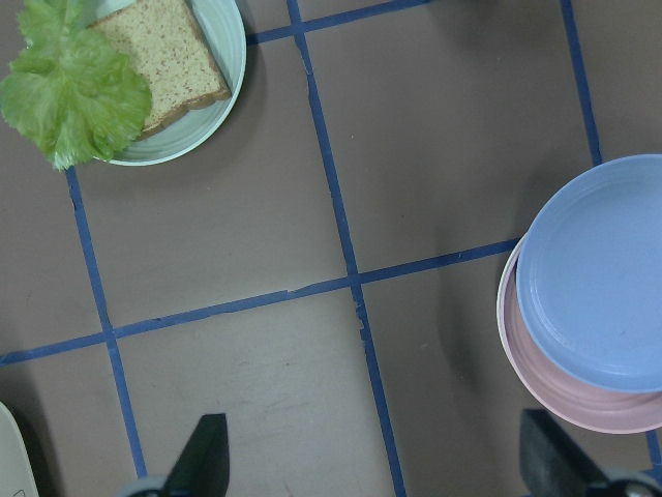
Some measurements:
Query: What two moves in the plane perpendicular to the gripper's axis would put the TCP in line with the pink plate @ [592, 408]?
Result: To center the pink plate @ [592, 408] on the tool axis, the gripper moves 22 cm to the right and 12 cm down.
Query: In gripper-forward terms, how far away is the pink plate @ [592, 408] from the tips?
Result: Depth-wise, along the approach, the pink plate lies in front of the fingers by 26 cm.
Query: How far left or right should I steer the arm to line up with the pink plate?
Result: The side offset from the fingertips to the pink plate works out to 22 cm to the right.
